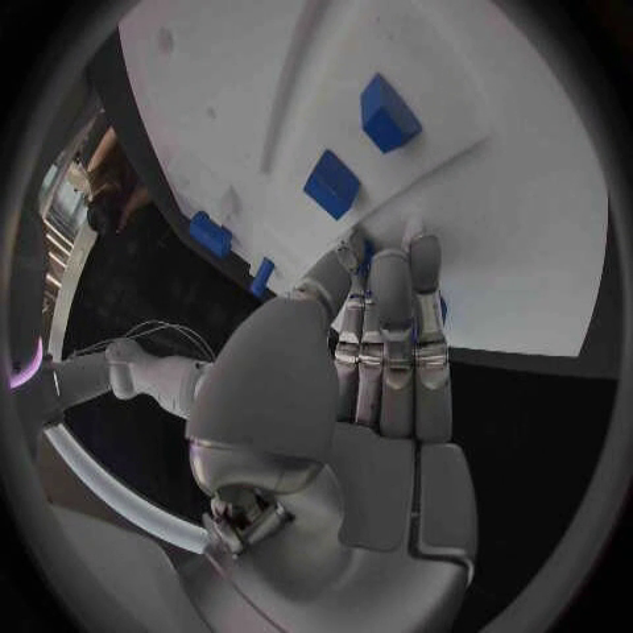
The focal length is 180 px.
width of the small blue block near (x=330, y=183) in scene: 2.0 centimeters.
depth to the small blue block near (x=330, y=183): 6.7 centimeters.
